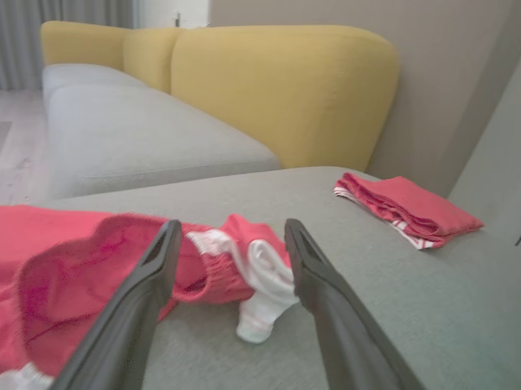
Operator: Determine the physical width of the yellow cushion at (294, 82). Measure in cm. A rough figure will do.
Robot: 40
Operator: Which is the closer of the two, the garment at (15, 282) or the yellow cushion at (294, 82)?
Robot: garment
